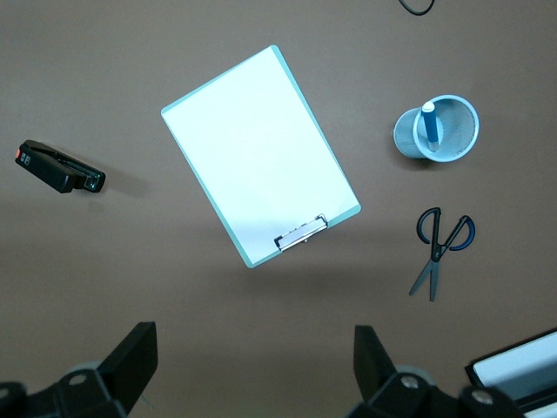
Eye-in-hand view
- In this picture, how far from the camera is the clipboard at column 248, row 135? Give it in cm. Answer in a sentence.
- The camera sees the clipboard at column 248, row 135 at a depth of 56.2 cm.
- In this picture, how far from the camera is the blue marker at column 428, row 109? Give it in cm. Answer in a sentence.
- The camera sees the blue marker at column 428, row 109 at a depth of 43.6 cm.
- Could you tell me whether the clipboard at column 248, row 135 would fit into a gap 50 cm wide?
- Yes.
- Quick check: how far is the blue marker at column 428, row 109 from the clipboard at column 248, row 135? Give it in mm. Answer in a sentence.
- The actual distance between the blue marker at column 428, row 109 and the clipboard at column 248, row 135 is close to 277 mm.
